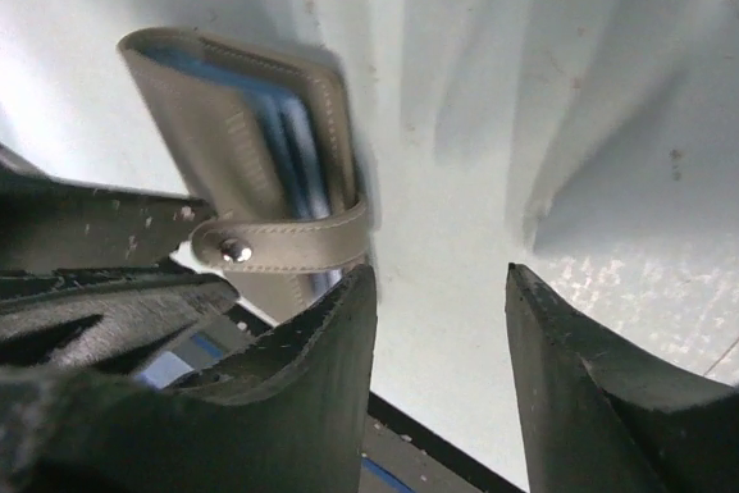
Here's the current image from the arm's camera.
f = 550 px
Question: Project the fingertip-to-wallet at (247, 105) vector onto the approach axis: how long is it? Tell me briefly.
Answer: Something like 38 millimeters.

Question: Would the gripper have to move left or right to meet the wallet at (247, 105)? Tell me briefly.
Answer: Left, judging by the image.

